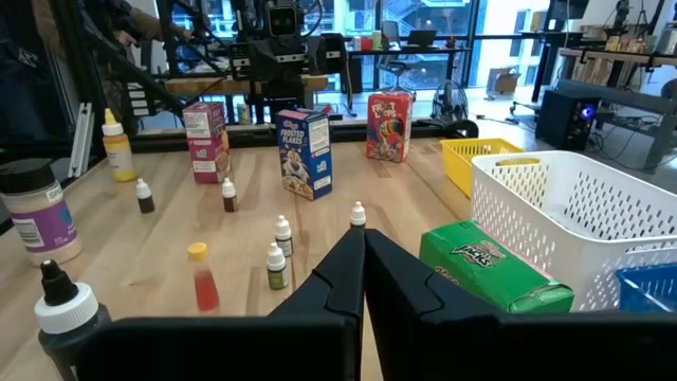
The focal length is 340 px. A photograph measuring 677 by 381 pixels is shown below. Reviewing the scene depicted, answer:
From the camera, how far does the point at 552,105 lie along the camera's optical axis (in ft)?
10.540

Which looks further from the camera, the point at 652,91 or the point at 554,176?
the point at 652,91

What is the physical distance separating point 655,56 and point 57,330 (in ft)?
11.932

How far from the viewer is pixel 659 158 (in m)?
2.673

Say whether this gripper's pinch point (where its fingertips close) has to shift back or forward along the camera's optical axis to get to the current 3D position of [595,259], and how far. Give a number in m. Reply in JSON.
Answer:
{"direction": "forward", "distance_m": 0.157}

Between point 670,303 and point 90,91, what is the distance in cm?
86.8

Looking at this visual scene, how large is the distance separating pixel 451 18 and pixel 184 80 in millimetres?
4063

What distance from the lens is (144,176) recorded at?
60.3cm

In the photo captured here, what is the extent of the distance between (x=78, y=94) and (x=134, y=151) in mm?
140

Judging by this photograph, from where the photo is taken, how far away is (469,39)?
4614 millimetres

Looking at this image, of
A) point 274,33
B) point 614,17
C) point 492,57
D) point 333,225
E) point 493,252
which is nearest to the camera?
point 493,252

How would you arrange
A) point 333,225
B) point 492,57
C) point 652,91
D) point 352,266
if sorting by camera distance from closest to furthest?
point 352,266
point 333,225
point 652,91
point 492,57

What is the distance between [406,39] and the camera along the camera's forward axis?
13.806ft

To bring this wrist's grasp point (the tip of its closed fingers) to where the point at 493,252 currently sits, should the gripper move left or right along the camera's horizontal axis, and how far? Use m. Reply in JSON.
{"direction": "right", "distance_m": 0.073}

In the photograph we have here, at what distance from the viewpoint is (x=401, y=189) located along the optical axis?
54.2 cm

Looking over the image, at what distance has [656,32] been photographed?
2959 mm

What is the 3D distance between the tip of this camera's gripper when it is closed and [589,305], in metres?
0.281

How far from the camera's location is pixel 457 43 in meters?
4.702

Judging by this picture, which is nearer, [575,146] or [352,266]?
[352,266]

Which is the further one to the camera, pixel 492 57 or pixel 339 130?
pixel 492 57

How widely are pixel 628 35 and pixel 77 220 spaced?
401.3 centimetres

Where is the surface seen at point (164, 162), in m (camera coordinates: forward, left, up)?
(0.663, 0.333, 0.049)

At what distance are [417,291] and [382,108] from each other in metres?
0.579

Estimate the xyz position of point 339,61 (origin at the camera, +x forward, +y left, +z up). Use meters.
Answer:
(0.562, -0.004, 0.206)

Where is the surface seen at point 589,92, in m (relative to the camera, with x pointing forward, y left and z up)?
(3.011, -2.239, 0.841)

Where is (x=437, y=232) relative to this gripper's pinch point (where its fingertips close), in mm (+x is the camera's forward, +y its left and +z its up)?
(98, -50, -8)

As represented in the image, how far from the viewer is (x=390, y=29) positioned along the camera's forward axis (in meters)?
4.284
